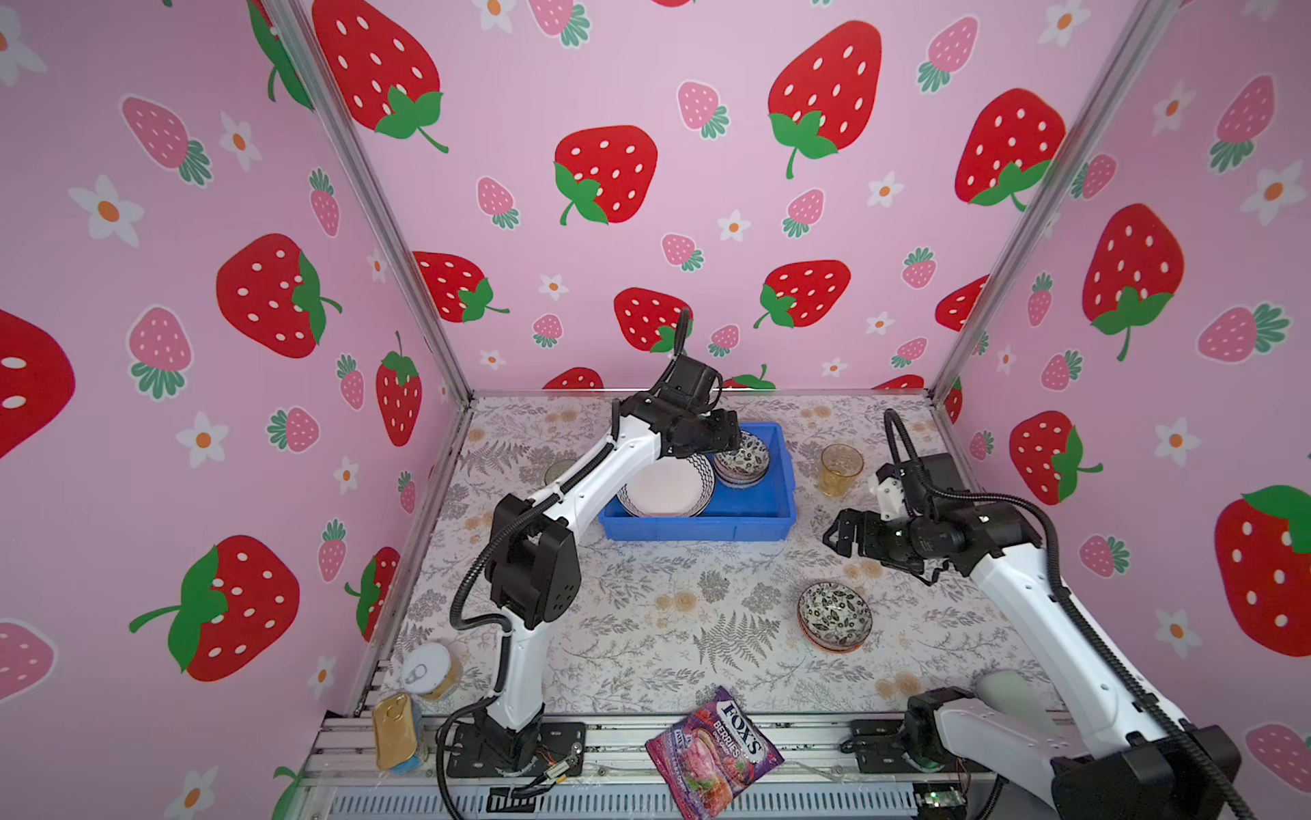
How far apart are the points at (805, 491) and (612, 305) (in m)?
0.580
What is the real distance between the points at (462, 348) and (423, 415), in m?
0.189
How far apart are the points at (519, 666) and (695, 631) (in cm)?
36.4
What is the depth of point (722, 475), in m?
0.999
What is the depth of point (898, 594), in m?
0.917
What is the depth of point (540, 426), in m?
1.179
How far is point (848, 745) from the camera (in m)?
0.763
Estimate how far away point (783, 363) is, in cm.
121.5
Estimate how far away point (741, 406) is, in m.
1.217
